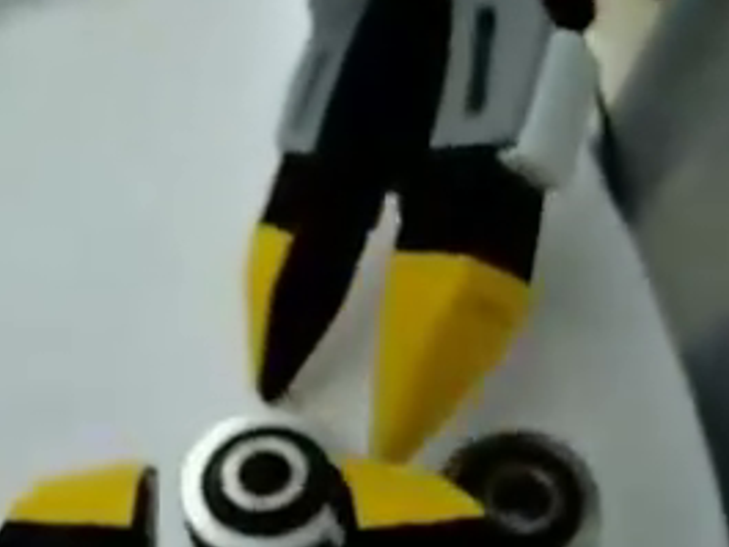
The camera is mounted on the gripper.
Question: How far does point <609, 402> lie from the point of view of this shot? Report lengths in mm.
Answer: 170 millimetres

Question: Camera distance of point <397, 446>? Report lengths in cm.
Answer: 13.0 centimetres

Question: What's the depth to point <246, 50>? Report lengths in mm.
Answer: 385 millimetres

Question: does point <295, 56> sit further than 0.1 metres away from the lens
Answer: Yes

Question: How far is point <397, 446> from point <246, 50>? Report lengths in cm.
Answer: 33.4 centimetres

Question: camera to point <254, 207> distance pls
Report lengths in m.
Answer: 0.245 metres

